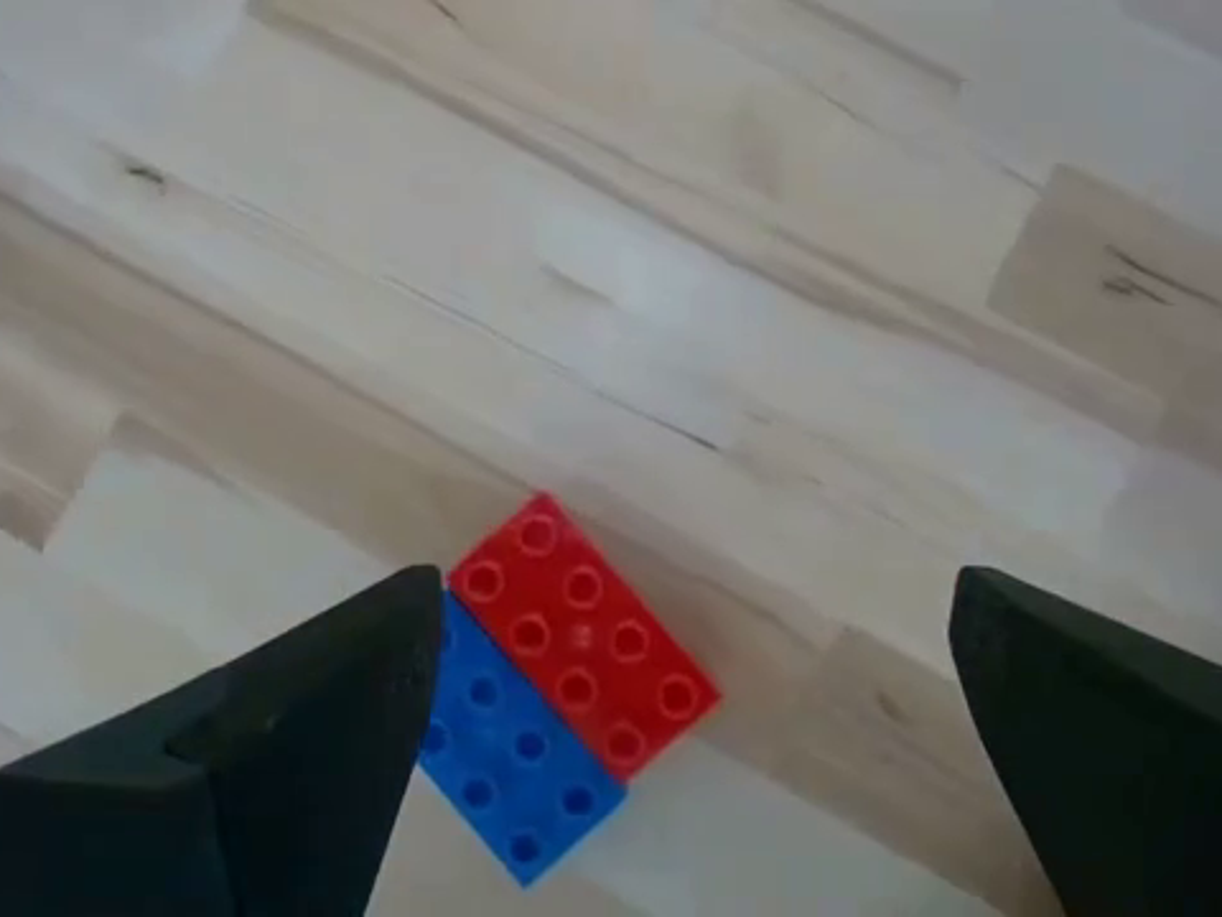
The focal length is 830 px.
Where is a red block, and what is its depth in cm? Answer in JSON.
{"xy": [538, 584], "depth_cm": 19.1}
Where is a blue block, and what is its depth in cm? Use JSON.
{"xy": [530, 790], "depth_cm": 18.7}
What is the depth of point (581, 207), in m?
0.22
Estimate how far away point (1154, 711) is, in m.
0.07
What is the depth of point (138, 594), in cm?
21.6
